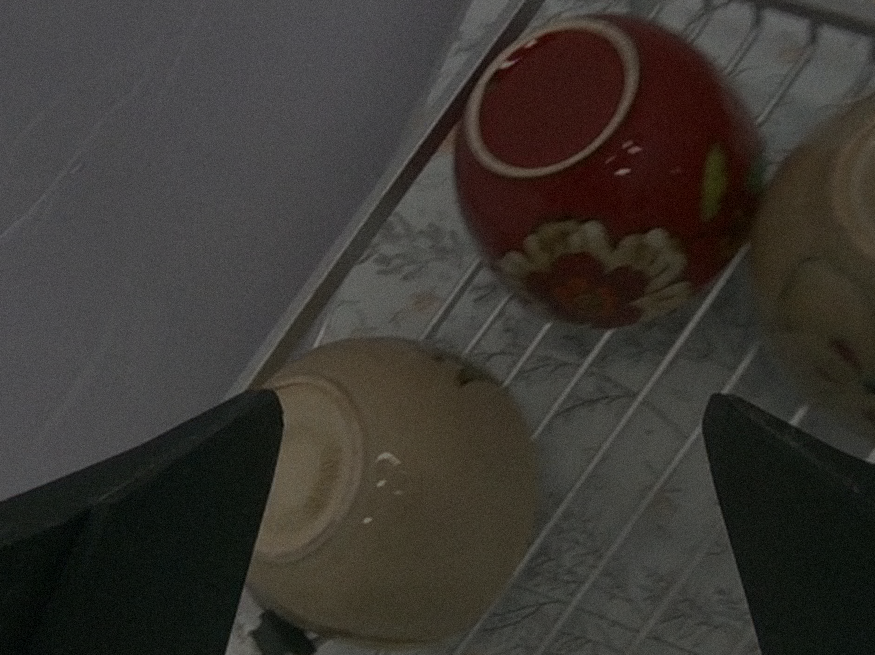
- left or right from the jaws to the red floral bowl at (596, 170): Right.
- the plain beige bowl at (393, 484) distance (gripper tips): 8.3cm.
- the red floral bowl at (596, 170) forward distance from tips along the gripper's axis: 9.2cm.
